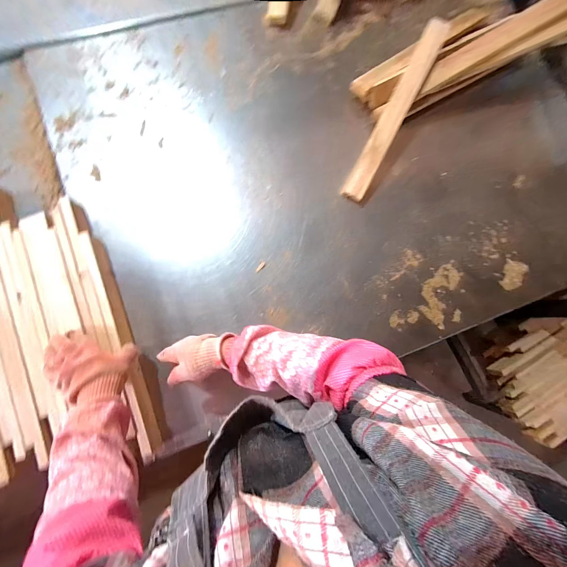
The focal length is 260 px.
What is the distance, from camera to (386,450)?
18.6 centimetres

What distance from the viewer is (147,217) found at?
60.9 centimetres

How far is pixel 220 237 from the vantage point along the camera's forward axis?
614 millimetres

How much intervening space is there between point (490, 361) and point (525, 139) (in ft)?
2.32

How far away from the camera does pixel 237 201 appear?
63.2 cm

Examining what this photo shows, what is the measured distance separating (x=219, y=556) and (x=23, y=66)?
1.03 m

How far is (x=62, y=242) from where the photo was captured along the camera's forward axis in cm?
52.3

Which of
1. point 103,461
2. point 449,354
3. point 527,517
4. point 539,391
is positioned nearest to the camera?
point 527,517

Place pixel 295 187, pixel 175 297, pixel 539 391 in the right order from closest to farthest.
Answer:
pixel 175 297
pixel 295 187
pixel 539 391

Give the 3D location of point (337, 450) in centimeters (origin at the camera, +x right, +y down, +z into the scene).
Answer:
(4.4, 13.6, 20.9)

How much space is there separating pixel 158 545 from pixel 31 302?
0.54 m

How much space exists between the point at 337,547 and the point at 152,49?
0.97 metres

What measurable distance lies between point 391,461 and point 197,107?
0.80 meters

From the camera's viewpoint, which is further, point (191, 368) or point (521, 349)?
point (521, 349)

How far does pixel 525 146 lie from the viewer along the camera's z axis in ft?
2.65

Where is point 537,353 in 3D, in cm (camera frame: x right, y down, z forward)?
(78.8, 21.7, 79.4)

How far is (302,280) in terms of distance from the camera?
611 millimetres

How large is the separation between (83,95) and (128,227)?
1.153 ft

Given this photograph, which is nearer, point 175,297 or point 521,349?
point 175,297

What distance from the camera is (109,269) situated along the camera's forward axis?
563 millimetres

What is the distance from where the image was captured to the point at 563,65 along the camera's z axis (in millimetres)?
767

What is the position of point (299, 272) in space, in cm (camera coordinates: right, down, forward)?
(3.9, -2.6, 61.4)

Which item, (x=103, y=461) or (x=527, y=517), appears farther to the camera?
(x=103, y=461)
